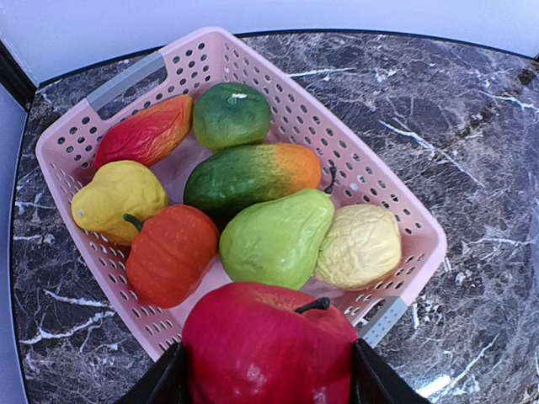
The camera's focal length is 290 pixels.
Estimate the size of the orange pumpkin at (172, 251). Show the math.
Real size ≈ 7.0 cm
Edge pixels: (170, 206), (175, 306)
Size in the image = sqrt((175 - 170)^2 + (306 - 206)^2) = 100 px
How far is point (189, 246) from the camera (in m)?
0.186
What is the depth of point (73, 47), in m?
0.315
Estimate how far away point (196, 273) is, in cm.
18.8
